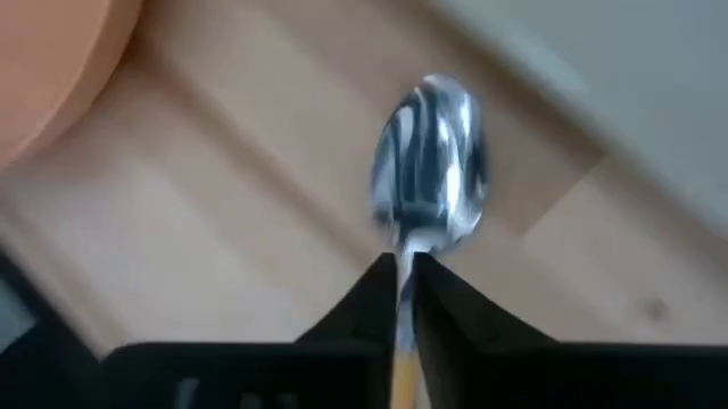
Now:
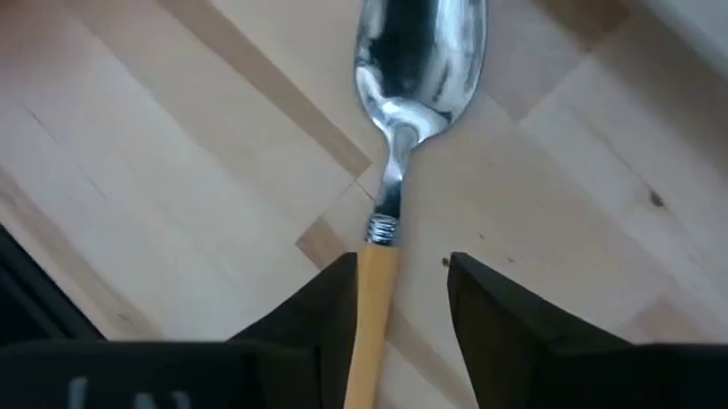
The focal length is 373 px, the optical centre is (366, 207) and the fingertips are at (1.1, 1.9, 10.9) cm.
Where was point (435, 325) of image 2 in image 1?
out of view
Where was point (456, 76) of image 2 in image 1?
[464, 199]
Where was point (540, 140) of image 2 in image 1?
[542, 254]
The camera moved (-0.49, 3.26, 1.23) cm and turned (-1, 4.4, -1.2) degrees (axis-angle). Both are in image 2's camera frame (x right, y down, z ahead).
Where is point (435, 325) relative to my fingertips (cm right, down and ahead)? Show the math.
In image 1: out of view, so can't triangulate
Estimated depth ≈ 11.8 cm
Right of the camera = (x − centre x) × depth / focal length = (435 − 366) × 11.8 / 373 = 2.2 cm
Down from the camera = (y − centre y) × depth / focal length = (325 − 207) × 11.8 / 373 = 3.7 cm
Offset = (right, down, depth) − fingertips = (2.2, 3.7, 11.8) − (1.1, 1.9, 10.9) = (1.1, 1.8, 0.9) cm
Is that point where the fingertips would close? no
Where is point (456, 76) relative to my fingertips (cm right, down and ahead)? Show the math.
In image 1: (464, 199)
Lens distortion: small
With the camera's turn undone = (464, 199) rotated by (1, -4.4, 1.2) degrees = (434, 194)
Parallax in y = 194 − 76 = 118 px
Pixels from centre = 194 − 207 = -13 px
Depth = (focal length × move down − pixels from centre × move ahead) / parallax = (373 × 3.26 − (-13) × 1.23) / 118 = (1215.98 − (-15.99)) / 118 = 1231.97 / 118 = 10.4 cm
Right of the camera = (x − centre x) × depth / focal length = (456 − 366) × 10.4 / 373 = 2.5 cm
Down from the camera = (y − centre y) × depth / focal length = (76 − 207) × 10.4 / 373 = -3.7 cm
Offset = (right, down, depth) − fingertips = (2.5, -3.7, 10.4) − (1.1, 1.9, 10.9) = (1.4, -5.6, -0.5) cm
Is that point where the fingertips would close? no
